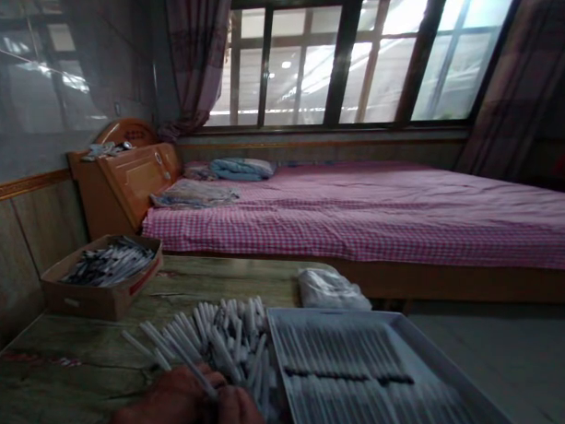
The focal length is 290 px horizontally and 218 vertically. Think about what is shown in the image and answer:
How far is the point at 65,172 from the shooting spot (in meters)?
0.825

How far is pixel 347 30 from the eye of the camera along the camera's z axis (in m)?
2.376

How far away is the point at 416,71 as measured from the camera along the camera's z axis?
287.3cm

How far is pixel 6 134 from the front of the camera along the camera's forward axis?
0.550m

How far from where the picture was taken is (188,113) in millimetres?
2290

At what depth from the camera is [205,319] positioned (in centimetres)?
54.8

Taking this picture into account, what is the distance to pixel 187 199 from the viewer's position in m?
1.256

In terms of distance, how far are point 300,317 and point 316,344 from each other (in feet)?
0.251

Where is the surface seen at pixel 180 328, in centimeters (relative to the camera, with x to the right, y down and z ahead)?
(-18.7, 29.4, 51.6)

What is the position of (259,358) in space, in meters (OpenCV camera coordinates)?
(-0.037, 0.304, 0.463)

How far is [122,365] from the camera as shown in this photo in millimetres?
415

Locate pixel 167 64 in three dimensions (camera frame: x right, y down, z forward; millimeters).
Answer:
(-905, -1597, 2204)

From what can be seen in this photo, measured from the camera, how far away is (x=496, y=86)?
2.832m
